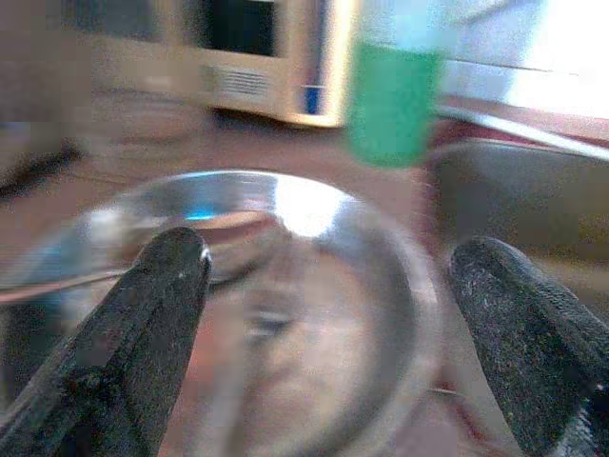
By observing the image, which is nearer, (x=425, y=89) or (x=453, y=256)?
(x=453, y=256)

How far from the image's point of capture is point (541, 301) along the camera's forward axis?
0.228 ft

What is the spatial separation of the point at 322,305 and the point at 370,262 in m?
0.032

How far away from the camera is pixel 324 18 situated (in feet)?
0.776

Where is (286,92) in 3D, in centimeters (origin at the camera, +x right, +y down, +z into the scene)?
(-1.4, -9.5, 27.0)

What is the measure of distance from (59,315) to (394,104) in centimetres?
21.9

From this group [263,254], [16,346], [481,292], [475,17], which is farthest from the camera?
[475,17]

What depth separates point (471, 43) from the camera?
0.386 m

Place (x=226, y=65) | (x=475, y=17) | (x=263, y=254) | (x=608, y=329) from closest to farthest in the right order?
(x=608, y=329)
(x=263, y=254)
(x=226, y=65)
(x=475, y=17)

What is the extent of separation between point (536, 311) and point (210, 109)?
0.907 ft

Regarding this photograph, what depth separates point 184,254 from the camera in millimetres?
87

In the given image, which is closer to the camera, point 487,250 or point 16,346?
point 487,250

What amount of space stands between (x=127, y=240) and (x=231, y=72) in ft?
0.496

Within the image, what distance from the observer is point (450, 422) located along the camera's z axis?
140 mm

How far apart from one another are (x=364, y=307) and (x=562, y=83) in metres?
0.372

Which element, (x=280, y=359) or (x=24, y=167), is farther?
(x=24, y=167)

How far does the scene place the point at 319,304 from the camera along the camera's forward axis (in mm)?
178

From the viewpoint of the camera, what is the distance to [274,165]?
27.2 cm

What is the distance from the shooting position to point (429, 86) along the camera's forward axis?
250 millimetres

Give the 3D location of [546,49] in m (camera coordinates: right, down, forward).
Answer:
(0.239, -0.177, 0.377)

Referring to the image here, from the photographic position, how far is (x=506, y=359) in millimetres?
76

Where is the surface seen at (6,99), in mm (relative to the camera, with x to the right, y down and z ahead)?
(-162, -69, 205)

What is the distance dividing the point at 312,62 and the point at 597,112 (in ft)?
1.109
